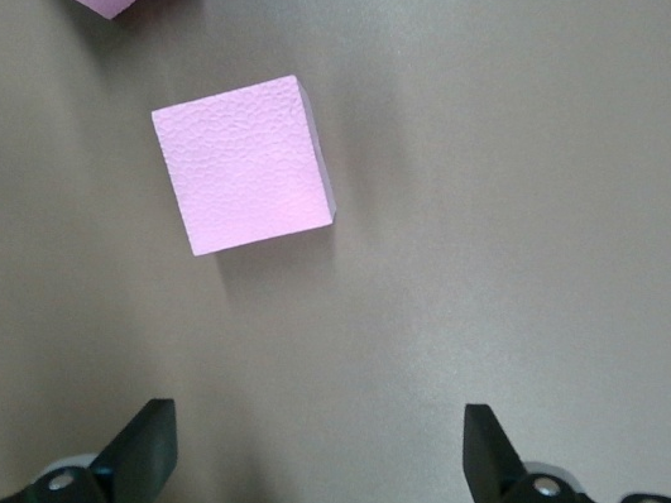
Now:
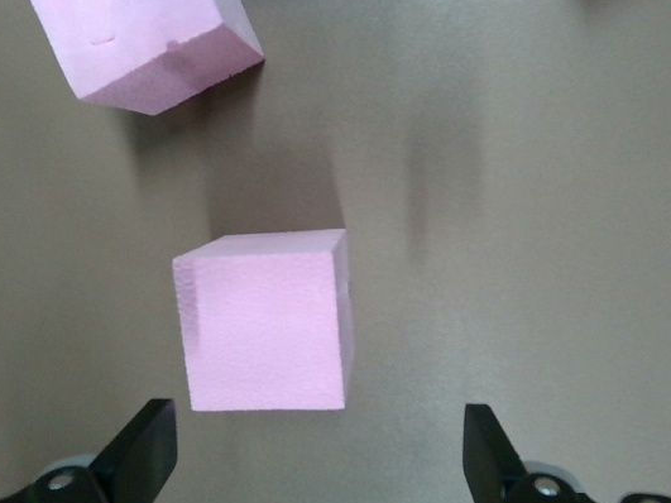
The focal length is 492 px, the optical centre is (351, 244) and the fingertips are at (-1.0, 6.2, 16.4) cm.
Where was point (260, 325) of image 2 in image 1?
[241, 158]
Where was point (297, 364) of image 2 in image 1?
[282, 190]
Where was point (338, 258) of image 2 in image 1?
[302, 93]
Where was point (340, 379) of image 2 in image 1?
[324, 199]
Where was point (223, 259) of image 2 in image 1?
[197, 102]
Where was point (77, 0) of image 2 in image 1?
out of view
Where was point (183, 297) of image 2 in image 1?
[167, 146]
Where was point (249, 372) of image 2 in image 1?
[239, 206]
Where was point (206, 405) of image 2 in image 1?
[205, 246]
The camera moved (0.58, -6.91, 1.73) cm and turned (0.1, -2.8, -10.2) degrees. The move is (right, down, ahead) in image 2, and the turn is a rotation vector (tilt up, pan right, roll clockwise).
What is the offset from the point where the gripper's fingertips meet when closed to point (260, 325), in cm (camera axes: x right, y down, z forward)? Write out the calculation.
Same point in image 1: (241, 158)
Lens distortion: small
Without the rotation = (241, 158) rotated by (-0.1, 2.8, 10.2) degrees = (283, 144)
Disparity in y = 144 - 325 = -181 px
Pixels from centre = 144 - 244 = -100 px
Depth = (focal length * move down - pixels from centre * move ahead) / disparity = (492 * (-6.91) - (-100) * 1.73) / (-181) = (-3399.72 - (-173)) / (-181) = -3226.72 / (-181) = 17.8 cm
Right of the camera = (x - centre x) * depth / focal length = (260 - 351) * 17.8 / 492 = -3.3 cm
Down from the camera = (y - centre y) * depth / focal length = (325 - 244) * 17.8 / 492 = 2.9 cm
From the fingertips = (right, down, depth) - fingertips = (-3.3, 2.9, 17.8) - (-1.0, 6.2, 16.4) = (-2.3, -3.3, 1.4) cm
Is that point where the fingertips would close? no
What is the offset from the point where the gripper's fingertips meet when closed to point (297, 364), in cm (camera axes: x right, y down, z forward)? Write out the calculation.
Same point in image 1: (282, 190)
Lens distortion: small
Without the rotation = (282, 190) rotated by (-0.1, 2.8, 10.2) degrees = (317, 182)
Disparity in y = 182 - 364 = -182 px
Pixels from centre = 182 - 244 = -62 px
Depth = (focal length * move down - pixels from centre * move ahead) / disparity = (492 * (-6.91) - (-62) * 1.73) / (-182) = (-3399.72 - (-107.26)) / (-182) = -3292.46 / (-182) = 18.1 cm
Right of the camera = (x - centre x) * depth / focal length = (297 - 351) * 18.1 / 492 = -2.0 cm
Down from the camera = (y - centre y) * depth / focal length = (364 - 244) * 18.1 / 492 = 4.4 cm
From the fingertips = (right, down, depth) - fingertips = (-2.0, 4.4, 18.1) - (-1.0, 6.2, 16.4) = (-1.0, -1.8, 1.7) cm
Is that point where the fingertips would close? no
